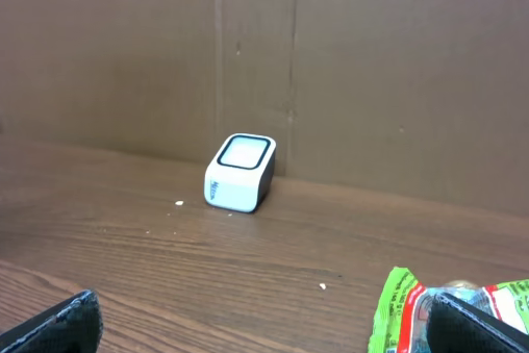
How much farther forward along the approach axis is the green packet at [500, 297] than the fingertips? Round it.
Close to 13cm.
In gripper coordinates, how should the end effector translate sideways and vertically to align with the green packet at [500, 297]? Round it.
Move the gripper 18cm to the right and 11cm down.
